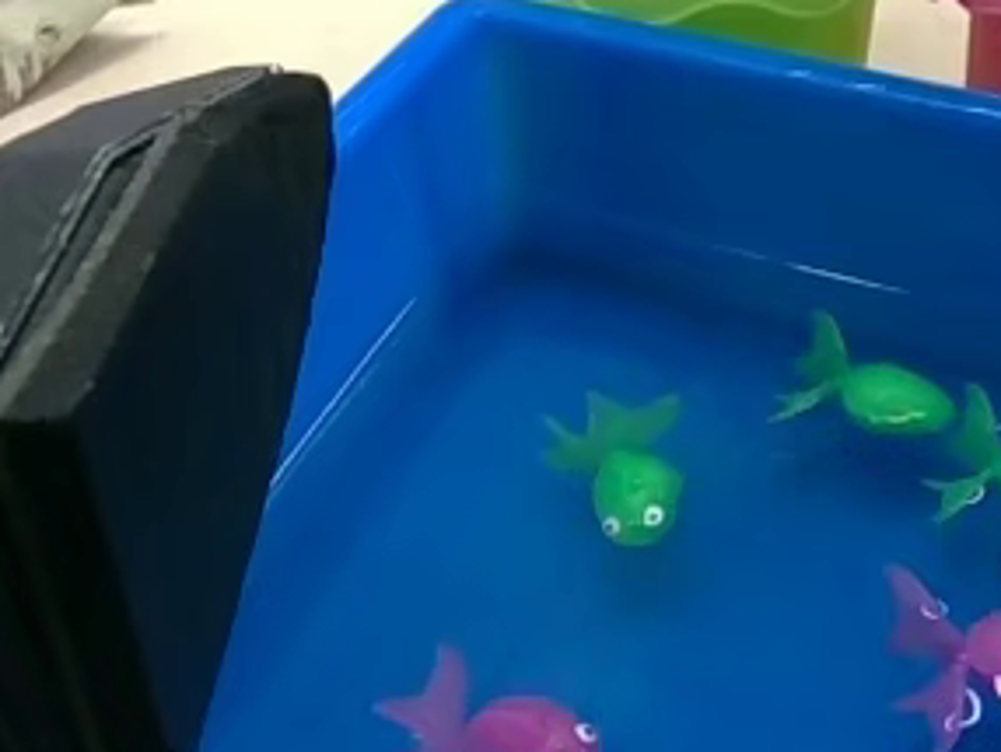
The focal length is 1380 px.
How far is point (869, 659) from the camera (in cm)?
26.0
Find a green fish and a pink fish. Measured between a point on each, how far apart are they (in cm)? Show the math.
Green fish: pixel (894, 400), depth ≈ 30.4 cm
Pink fish: pixel (526, 750), depth ≈ 23.7 cm
Gap in the image plane ≈ 8.8 cm
Depth gap = 30.4 - 23.7 = 6.7 cm
Distance = sqrt(gap in the image plane^2 + depth gap^2) = sqrt(8.8^2 + 6.7^2) = 11.1 cm
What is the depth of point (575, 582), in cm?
27.7
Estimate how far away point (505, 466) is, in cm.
30.0
